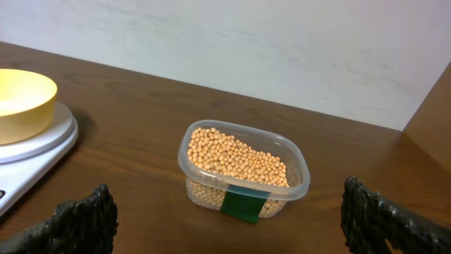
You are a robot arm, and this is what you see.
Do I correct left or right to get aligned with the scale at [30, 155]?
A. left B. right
A.
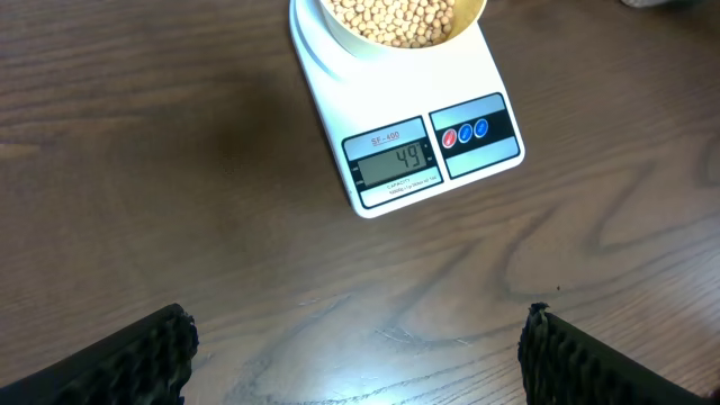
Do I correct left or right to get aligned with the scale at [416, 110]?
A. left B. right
B.
